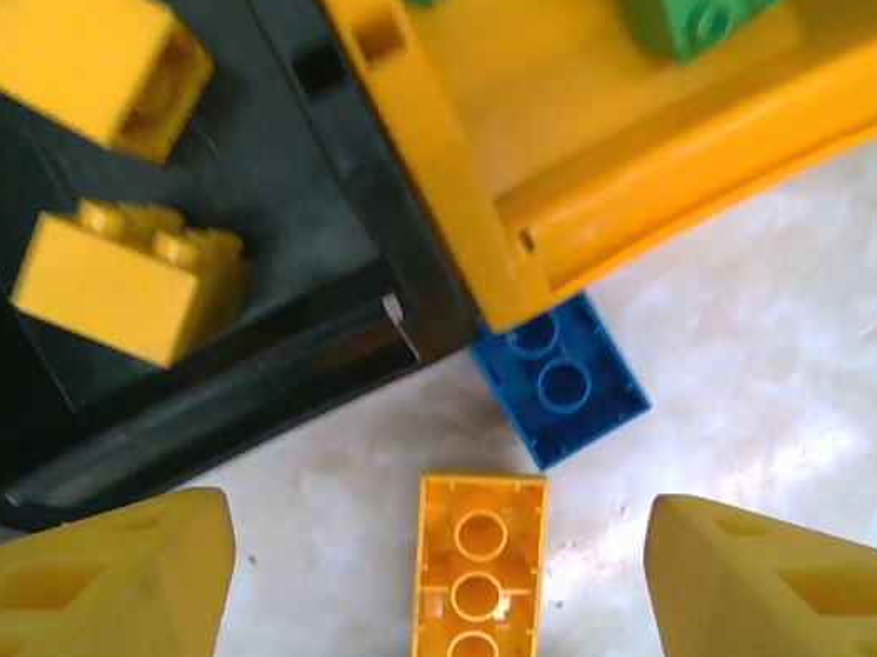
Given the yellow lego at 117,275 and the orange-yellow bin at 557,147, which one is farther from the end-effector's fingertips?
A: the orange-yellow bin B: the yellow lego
A: the orange-yellow bin
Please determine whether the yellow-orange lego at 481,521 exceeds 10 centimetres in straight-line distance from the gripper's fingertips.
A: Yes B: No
B: No
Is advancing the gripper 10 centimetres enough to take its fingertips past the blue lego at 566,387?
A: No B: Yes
B: Yes
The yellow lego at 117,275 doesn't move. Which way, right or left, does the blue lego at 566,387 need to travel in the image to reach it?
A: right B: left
B: left
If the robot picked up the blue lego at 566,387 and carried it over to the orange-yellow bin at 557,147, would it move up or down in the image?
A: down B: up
B: up
